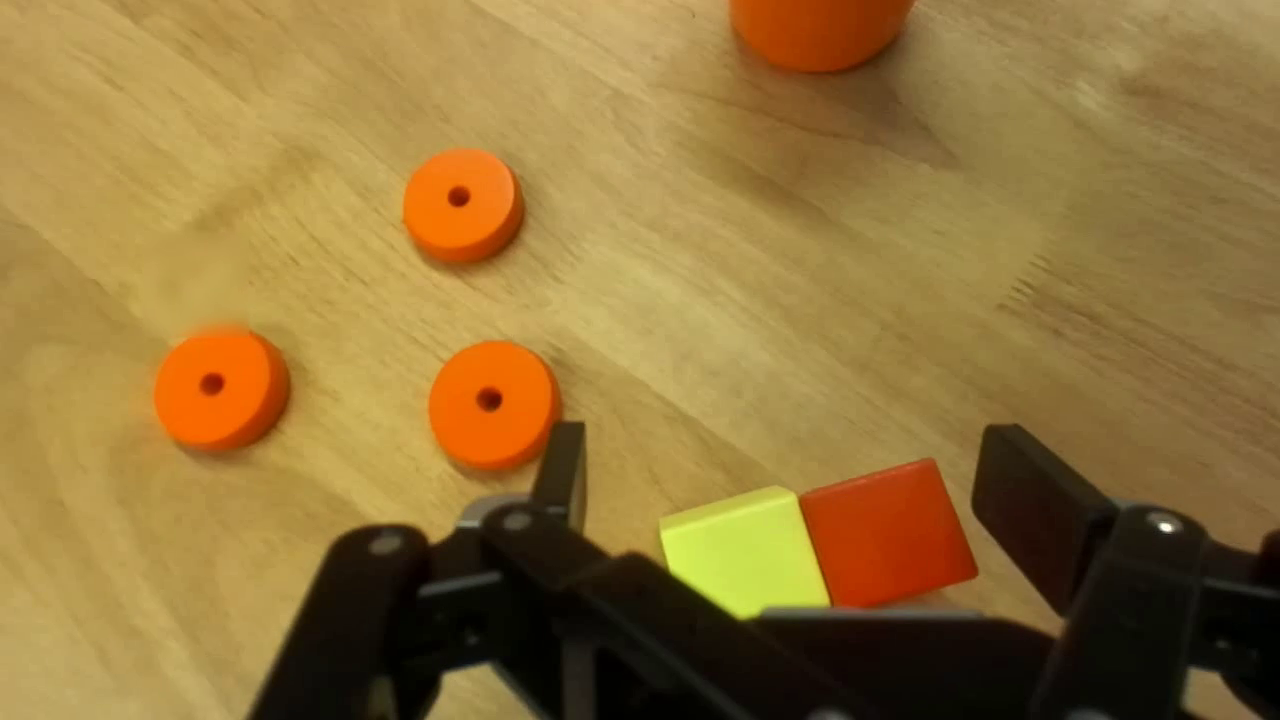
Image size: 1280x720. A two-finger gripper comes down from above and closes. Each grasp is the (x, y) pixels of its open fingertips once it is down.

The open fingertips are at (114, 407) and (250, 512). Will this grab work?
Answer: No

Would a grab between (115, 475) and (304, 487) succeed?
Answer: No

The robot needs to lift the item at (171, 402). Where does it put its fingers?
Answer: [[179, 481], [276, 304]]

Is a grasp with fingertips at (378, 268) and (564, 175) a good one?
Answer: Yes

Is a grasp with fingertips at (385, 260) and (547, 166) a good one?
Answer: Yes

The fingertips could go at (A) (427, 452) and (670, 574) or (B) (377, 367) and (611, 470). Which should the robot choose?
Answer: B

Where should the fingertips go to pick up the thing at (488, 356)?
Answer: [[424, 486], [563, 331]]

